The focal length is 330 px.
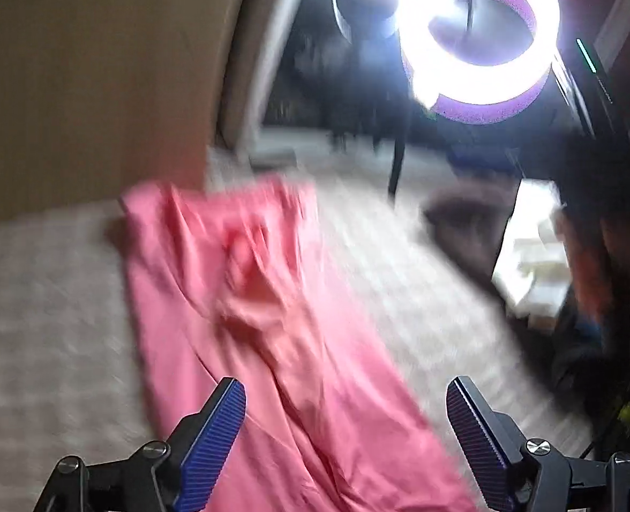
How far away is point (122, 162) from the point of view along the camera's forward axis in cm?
33.0

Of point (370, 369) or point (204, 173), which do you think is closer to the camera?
point (370, 369)

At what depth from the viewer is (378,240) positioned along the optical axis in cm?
41.9

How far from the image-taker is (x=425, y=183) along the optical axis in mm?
597

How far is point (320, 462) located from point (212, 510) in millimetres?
86

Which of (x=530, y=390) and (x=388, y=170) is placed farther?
(x=388, y=170)

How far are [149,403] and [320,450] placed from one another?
132 mm

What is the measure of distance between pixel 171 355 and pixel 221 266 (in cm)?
10.0

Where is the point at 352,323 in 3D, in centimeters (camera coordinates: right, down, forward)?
(3.5, 6.3, 30.5)

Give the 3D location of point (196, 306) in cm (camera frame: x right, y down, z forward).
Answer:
(-10.2, 4.1, 26.6)

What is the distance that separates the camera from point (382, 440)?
0.222m

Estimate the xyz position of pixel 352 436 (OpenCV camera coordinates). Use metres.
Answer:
(0.027, 0.135, 0.221)

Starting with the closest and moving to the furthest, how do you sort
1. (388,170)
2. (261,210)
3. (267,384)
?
1. (267,384)
2. (261,210)
3. (388,170)

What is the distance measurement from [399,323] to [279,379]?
14.7 centimetres

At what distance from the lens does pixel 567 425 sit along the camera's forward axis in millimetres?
272

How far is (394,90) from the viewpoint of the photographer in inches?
19.03

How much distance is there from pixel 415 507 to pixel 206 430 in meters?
0.201

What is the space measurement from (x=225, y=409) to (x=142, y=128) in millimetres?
345

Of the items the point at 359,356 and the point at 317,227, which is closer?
the point at 359,356

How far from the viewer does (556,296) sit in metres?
0.311

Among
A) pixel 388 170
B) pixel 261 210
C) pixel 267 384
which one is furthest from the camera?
pixel 388 170

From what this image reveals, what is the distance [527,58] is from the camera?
0.351m

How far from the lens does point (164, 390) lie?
21.0cm
